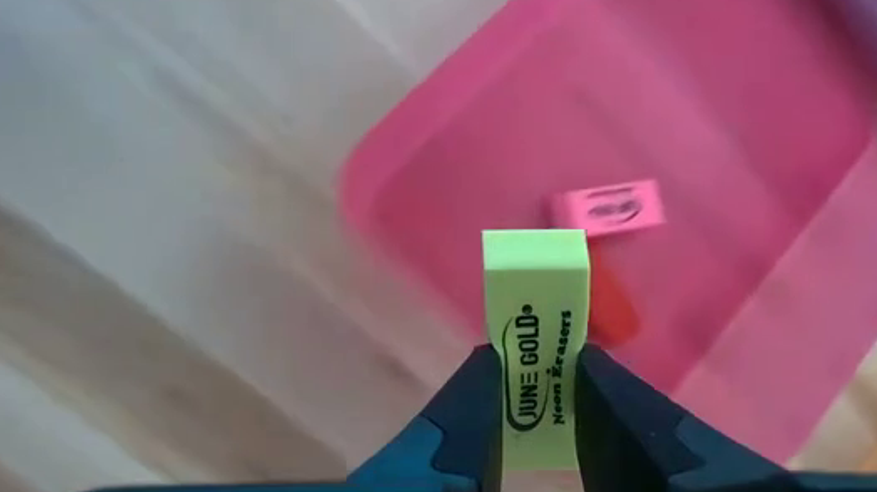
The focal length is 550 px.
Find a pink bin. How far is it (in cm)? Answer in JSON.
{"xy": [683, 81], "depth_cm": 26.0}
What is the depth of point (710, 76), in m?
0.264
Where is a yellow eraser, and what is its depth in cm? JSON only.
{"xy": [534, 258], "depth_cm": 9.9}
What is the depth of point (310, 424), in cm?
21.7
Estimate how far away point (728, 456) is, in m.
0.065
